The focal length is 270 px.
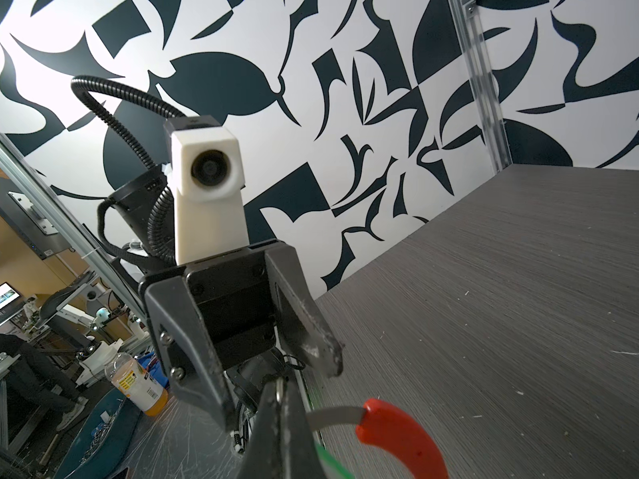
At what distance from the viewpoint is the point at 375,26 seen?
25.81 inches

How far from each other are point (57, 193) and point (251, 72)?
0.511 meters

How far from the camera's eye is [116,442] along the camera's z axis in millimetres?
548

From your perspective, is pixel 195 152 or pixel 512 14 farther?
pixel 512 14

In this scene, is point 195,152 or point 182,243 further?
point 182,243

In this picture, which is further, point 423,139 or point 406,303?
point 423,139

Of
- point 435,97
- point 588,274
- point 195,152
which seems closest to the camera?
point 195,152

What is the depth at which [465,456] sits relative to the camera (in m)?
0.338

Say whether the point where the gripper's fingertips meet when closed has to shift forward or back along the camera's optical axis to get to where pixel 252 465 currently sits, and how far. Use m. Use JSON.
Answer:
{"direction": "back", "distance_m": 0.034}

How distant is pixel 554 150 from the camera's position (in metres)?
0.718

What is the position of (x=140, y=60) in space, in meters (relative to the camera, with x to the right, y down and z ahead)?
(-0.379, -0.355, 0.519)

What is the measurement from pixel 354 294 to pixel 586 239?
401 millimetres

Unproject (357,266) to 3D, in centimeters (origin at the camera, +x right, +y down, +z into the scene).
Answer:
(10.4, 7.6, 81.9)

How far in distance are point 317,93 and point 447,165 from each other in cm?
41.4

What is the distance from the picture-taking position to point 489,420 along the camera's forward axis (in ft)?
1.175

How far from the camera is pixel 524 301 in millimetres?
464

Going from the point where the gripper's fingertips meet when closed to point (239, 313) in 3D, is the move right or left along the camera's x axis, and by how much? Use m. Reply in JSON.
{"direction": "left", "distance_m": 0.040}

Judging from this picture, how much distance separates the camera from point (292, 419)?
0.238 ft

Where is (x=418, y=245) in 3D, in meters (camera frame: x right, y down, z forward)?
(0.235, 0.014, 0.702)

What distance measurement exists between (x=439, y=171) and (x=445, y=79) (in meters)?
0.215

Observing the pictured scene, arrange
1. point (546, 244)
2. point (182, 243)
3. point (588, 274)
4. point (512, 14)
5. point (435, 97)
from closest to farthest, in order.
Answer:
point (182, 243) → point (588, 274) → point (546, 244) → point (512, 14) → point (435, 97)

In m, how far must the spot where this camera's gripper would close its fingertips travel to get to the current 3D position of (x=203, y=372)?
0.033

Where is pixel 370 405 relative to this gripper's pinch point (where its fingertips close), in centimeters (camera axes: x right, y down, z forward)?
(3.5, 1.0, 1.8)

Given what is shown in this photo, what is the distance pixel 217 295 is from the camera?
161 mm

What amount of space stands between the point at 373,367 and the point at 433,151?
0.572 meters

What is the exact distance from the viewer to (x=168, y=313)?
12.3cm

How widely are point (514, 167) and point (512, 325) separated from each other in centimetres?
49.5
